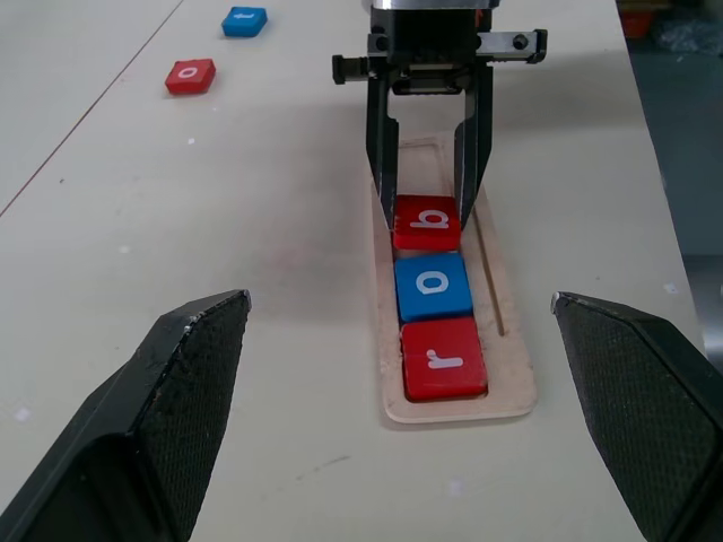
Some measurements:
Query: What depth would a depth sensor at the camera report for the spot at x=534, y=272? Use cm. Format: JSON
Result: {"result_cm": 19.9}
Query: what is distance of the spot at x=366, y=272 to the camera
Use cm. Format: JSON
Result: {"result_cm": 20.5}
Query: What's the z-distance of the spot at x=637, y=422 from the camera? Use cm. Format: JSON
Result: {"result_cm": 7.2}
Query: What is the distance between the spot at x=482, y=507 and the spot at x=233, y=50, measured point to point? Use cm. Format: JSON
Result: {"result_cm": 34.6}
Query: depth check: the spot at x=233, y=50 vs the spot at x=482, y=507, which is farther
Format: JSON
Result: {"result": "spot at x=233, y=50"}
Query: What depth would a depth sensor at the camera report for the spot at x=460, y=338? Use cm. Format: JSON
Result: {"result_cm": 17.7}
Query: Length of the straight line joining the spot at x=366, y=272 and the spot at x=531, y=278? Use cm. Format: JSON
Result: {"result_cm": 7.4}
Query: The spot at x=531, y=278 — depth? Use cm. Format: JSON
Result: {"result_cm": 19.7}
